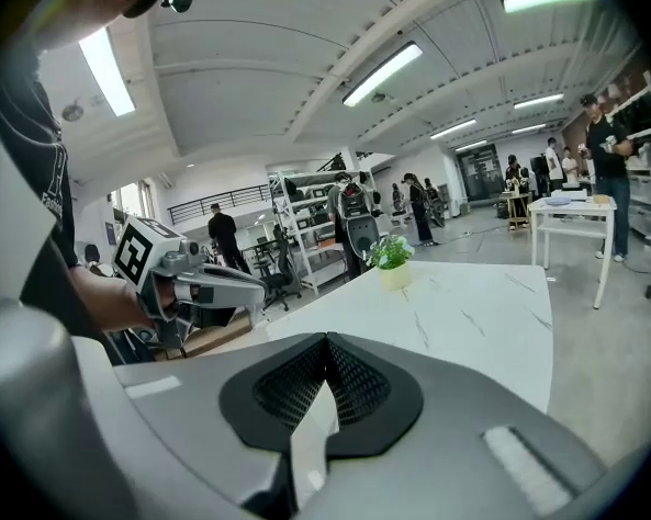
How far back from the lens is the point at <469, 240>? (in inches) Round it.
Roughly 102 inches.
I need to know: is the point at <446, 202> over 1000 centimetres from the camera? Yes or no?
No.
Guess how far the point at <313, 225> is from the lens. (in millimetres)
Roughly 2726 millimetres.
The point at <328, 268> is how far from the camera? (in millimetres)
Roughly 3088 millimetres.
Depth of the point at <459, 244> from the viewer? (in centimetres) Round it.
Roughly 264 centimetres.
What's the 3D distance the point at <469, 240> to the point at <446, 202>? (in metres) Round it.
Roughly 2.99 metres.
